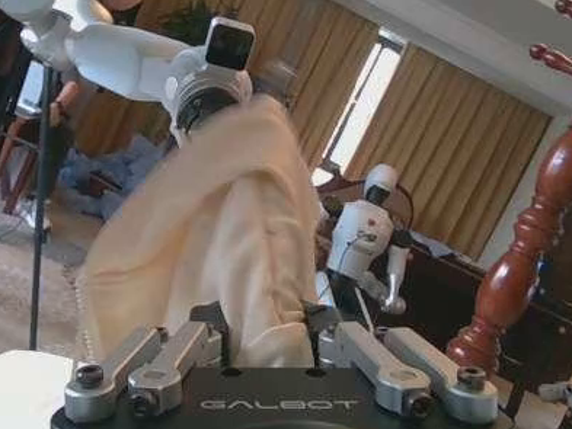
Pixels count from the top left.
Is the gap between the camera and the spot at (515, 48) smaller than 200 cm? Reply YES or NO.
NO
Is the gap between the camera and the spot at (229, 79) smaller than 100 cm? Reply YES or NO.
YES
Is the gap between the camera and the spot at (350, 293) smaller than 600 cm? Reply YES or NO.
YES
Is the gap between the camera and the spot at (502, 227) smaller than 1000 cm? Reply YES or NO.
YES
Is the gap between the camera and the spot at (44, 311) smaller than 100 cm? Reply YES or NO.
NO
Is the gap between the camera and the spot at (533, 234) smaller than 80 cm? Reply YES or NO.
NO
